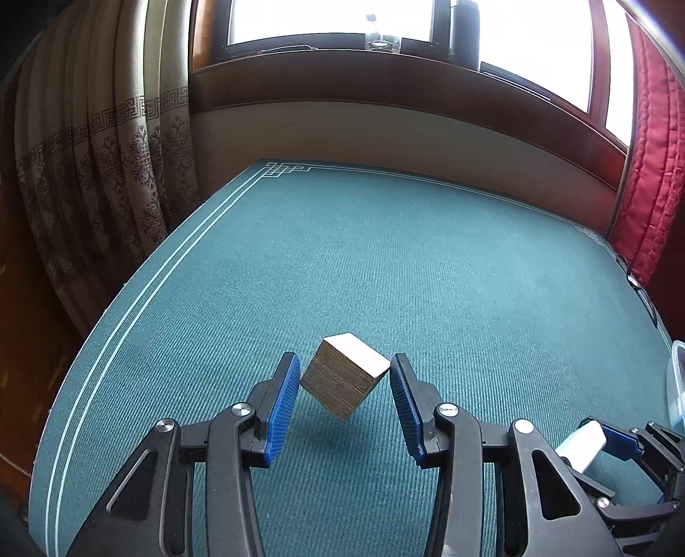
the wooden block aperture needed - 3.2cm
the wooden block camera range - 11.6cm
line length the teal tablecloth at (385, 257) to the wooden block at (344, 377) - 14.9cm
